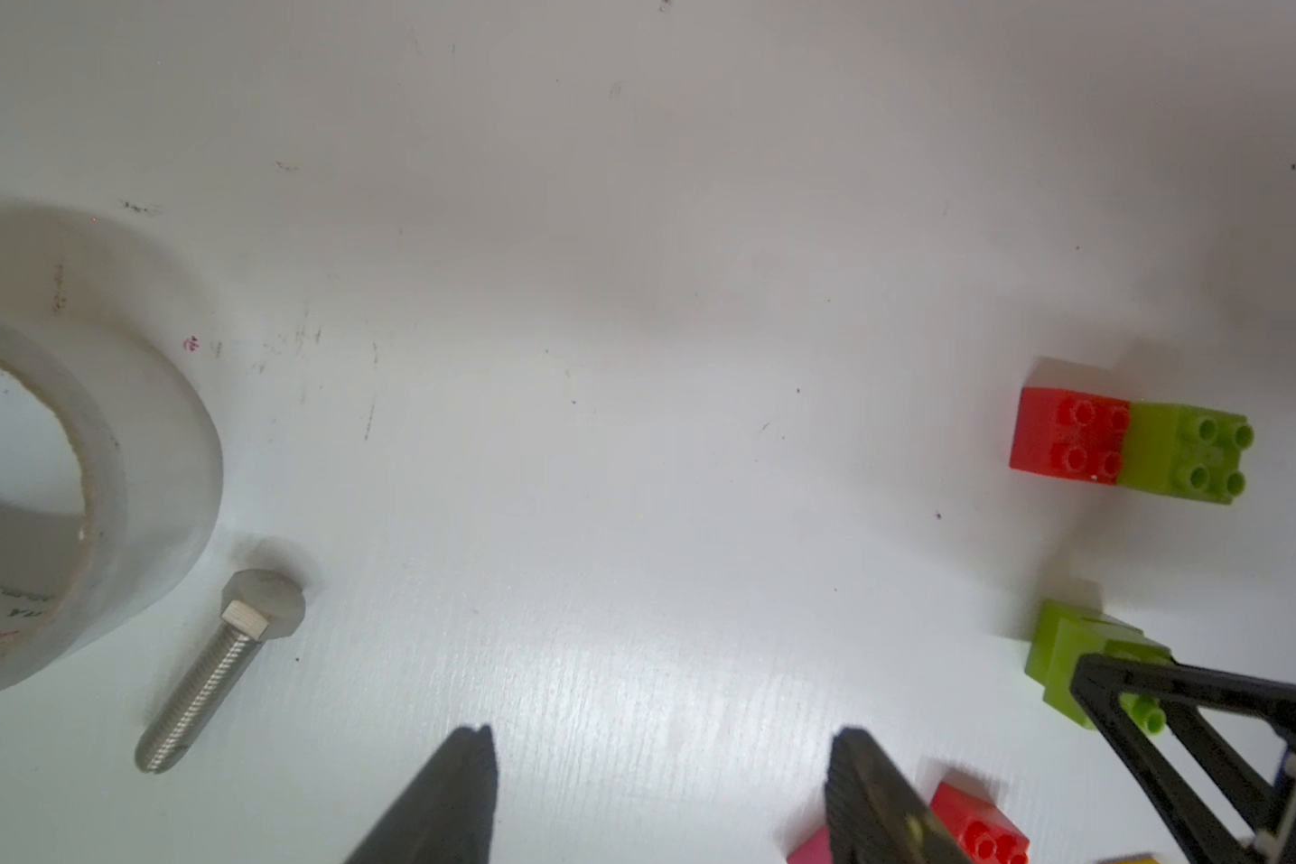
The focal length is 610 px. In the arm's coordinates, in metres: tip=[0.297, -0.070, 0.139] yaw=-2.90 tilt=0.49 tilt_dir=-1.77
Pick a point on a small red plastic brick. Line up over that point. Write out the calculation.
Small red plastic brick: at (1071, 428)
Where the gripper would land: (585, 553)
Offset right in the image: about 0.186 m
Offset up in the image: about 0.041 m
Image right, in the arm's axes = (cos(yaw), sin(yaw)) = (cos(-2.90), sin(-2.90)) = (-0.971, -0.239)
Image up, in the arm's axes = (-sin(yaw), cos(yaw)) = (0.239, -0.971)
Move = offset right * image right + offset up * image up = 0.186 * (-0.971, -0.239) + 0.041 * (0.239, -0.971) = (-0.171, -0.084) m
New position = tip + move = (0.297, -0.070) + (-0.171, -0.084) = (0.126, -0.154) m
Distance to move = sqrt((-0.171)^2 + (-0.084)^2) = 0.191 m
Lined up already (within 0.02 m)? 0.191 >= 0.02, so no
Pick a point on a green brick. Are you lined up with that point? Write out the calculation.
Green brick: at (1185, 443)
Where the gripper would land: (585, 553)
Offset right in the image: about 0.219 m
Offset up in the image: about 0.036 m
Image right, in the arm's axes = (cos(yaw), sin(yaw)) = (cos(-2.90), sin(-2.90)) = (-0.971, -0.239)
Image up, in the arm's axes = (-sin(yaw), cos(yaw)) = (0.239, -0.971)
Move = offset right * image right + offset up * image up = 0.219 * (-0.971, -0.239) + 0.036 * (0.239, -0.971) = (-0.204, -0.087) m
New position = tip + move = (0.297, -0.070) + (-0.204, -0.087) = (0.093, -0.157) m
Distance to move = sqrt((-0.204)^2 + (-0.087)^2) = 0.222 m
Lined up (within 0.02 m)? 0.222 >= 0.02, so no
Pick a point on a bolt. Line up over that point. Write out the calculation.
Bolt: at (264, 601)
Where the gripper would land: (585, 553)
Offset right in the image: about -0.100 m
Offset up in the image: about -0.006 m
Image right, in the arm's axes = (cos(yaw), sin(yaw)) = (cos(-2.90), sin(-2.90)) = (-0.971, -0.239)
Image up, in the arm's axes = (-sin(yaw), cos(yaw)) = (0.239, -0.971)
Move = offset right * image right + offset up * image up = -0.100 * (-0.971, -0.239) + (-0.006) * (0.239, -0.971) = (0.096, 0.030) m
New position = tip + move = (0.297, -0.070) + (0.096, 0.030) = (0.393, -0.040) m
Distance to move = sqrt(0.096^2 + 0.030^2) = 0.101 m
Lined up already (within 0.02 m)? 0.101 >= 0.02, so no
